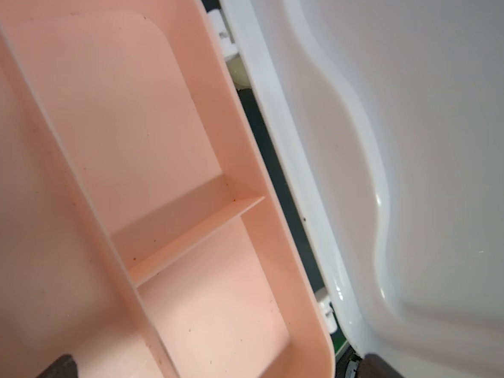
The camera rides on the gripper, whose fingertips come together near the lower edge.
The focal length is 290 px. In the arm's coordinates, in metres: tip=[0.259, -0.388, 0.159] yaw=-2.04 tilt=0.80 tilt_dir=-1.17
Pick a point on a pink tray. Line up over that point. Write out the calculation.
Pink tray: at (46, 209)
Going straight down, the gripper lands at: (165, 343)
Error right in the picture ≈ -0.049 m
Error up in the picture ≈ 0.053 m
Picture right, in the arm's axes = (cos(yaw), sin(yaw)) = (cos(-2.04), sin(-2.04)) = (-0.452, -0.892)
Picture up, in the arm's axes = (-sin(yaw), cos(yaw)) = (0.892, -0.452)
Move = error right * picture right + error up * picture up = -0.049 * (-0.452, -0.892) + 0.053 * (0.892, -0.452) = (0.069, 0.020) m
Goal = tip + move = (0.259, -0.388) + (0.069, 0.020) = (0.328, -0.368) m
Distance to move = sqrt(0.069^2 + 0.020^2) = 0.072 m
Already lined up (within 0.02 m)? 0.072 >= 0.02, so no
